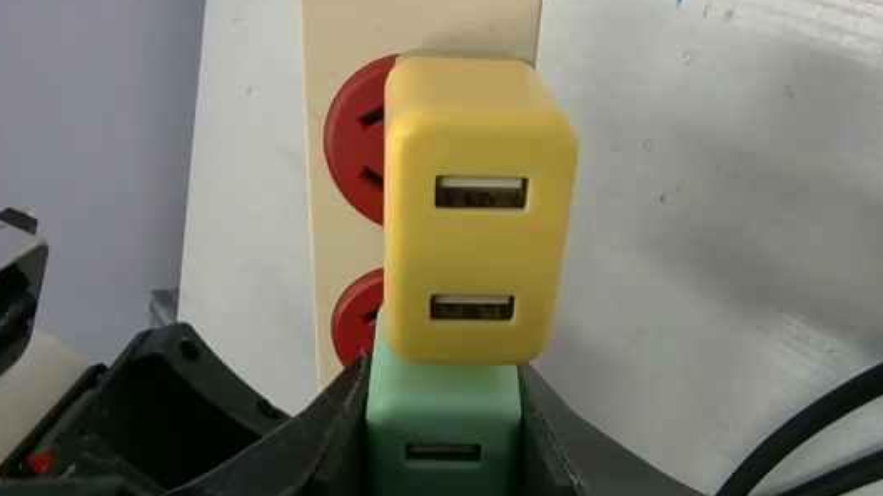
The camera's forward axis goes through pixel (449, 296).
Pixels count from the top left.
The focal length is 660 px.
1. Estimate where the yellow plug is relative to the camera in 3D, returning x, y, z in centimetres with axes x right, y down, z forward.
(0.4, -2.0, 8.7)
